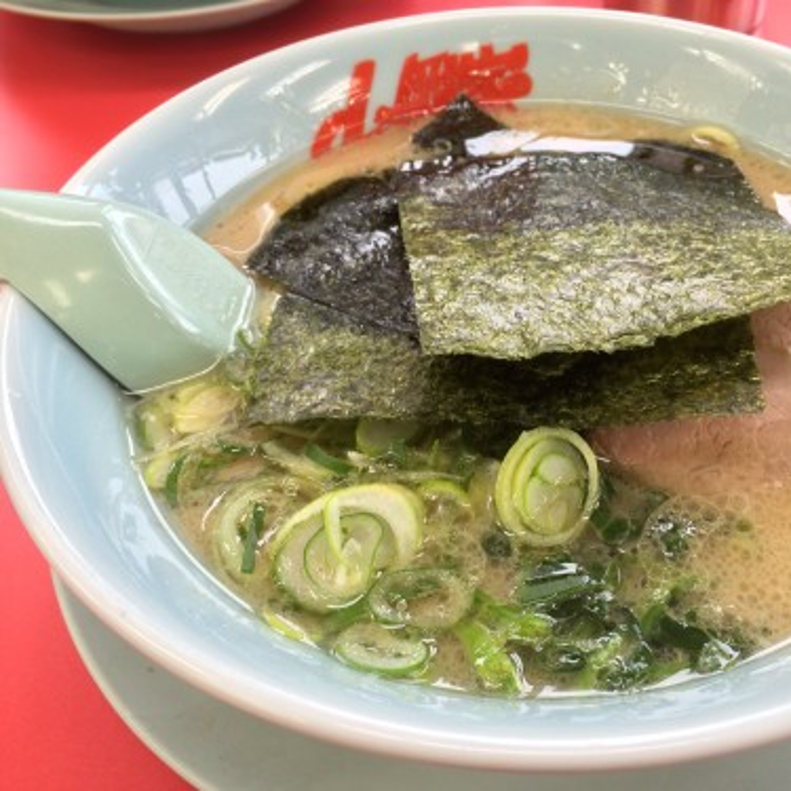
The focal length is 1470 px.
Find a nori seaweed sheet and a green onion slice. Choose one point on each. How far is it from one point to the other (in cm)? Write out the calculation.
Nori seaweed sheet: pixel (492, 389), depth ≈ 28.2 cm
Green onion slice: pixel (547, 486), depth ≈ 27.6 cm
Gap in the image plane ≈ 2.1 cm
Depth gap = 28.2 − 27.6 = 0.6 cm
Straight-line distance = √(gap in the image plane² + depth gap²) = √(2.1² + 0.6²) = 2.2 cm
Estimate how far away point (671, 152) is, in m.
0.352
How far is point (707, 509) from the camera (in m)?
0.282
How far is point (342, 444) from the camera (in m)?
0.290
